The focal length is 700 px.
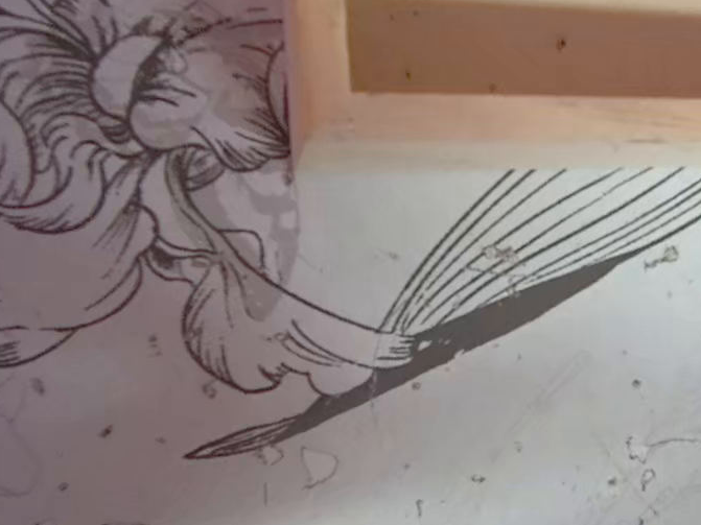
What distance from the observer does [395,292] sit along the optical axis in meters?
0.14

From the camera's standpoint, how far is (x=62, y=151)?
14.0 cm

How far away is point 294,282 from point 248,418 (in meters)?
0.03

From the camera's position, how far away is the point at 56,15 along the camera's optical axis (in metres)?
0.14

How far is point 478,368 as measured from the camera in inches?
5.76

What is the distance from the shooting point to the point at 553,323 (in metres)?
0.15

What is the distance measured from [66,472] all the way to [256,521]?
0.111ft

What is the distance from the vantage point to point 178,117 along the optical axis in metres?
0.14

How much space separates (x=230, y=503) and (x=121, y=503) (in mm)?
18

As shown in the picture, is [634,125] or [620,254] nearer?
[634,125]

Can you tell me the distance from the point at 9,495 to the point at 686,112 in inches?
5.24

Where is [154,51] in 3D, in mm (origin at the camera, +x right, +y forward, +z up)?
(-34, 141, 36)

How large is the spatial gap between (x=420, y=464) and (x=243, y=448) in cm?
3.5

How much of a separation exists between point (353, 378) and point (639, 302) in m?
0.07

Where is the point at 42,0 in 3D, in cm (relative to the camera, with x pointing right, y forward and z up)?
(-5.1, 14.0, 4.2)

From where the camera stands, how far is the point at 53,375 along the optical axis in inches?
5.46

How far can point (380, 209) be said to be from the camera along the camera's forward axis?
145mm

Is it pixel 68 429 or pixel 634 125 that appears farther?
pixel 68 429

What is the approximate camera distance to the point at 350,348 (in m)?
0.14

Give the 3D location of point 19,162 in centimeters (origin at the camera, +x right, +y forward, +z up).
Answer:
(-5.5, 13.9, 1.6)

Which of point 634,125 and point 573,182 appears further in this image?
point 573,182
